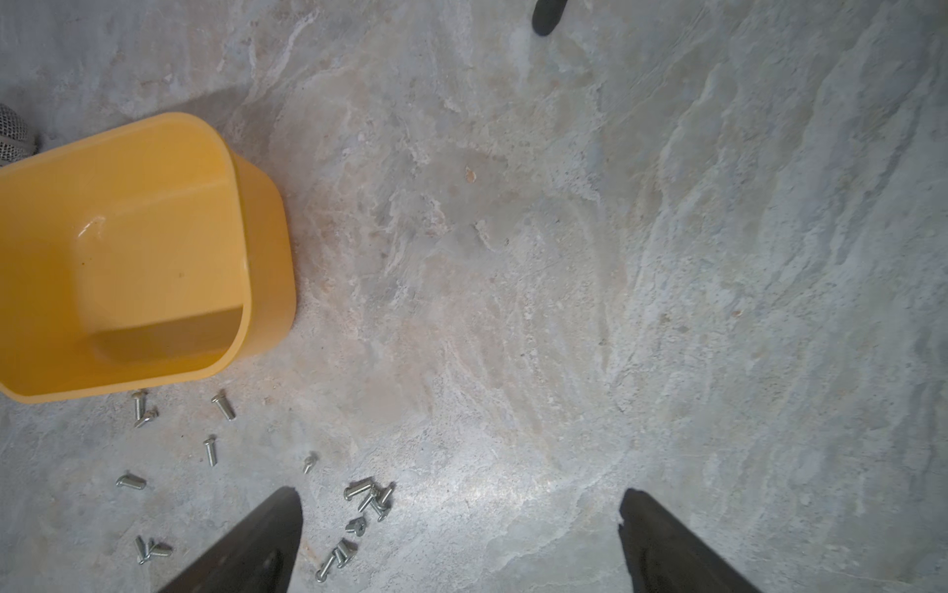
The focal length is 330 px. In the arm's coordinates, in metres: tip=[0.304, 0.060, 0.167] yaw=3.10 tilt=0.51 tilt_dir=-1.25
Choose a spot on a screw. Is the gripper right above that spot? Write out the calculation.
Screw: at (218, 398)
Going straight down, the gripper lands at: (502, 389)
Error right in the image ≈ -0.244 m
Error up in the image ≈ -0.016 m
Image right, in the arm's axes = (cos(yaw), sin(yaw)) = (cos(3.10), sin(3.10)) = (-0.999, 0.042)
Image up, in the arm's axes = (-sin(yaw), cos(yaw)) = (-0.042, -0.999)
Move = error right × image right + error up × image up = -0.244 × (-0.999, 0.042) + (-0.016) × (-0.042, -0.999) = (0.244, 0.006) m
Goal = tip + move = (0.304, 0.060) + (0.244, 0.006) = (0.548, 0.066) m
Distance to move = √(0.244² + 0.006²) = 0.244 m
Lined up (within 0.02 m)? 0.244 ≥ 0.02, so no
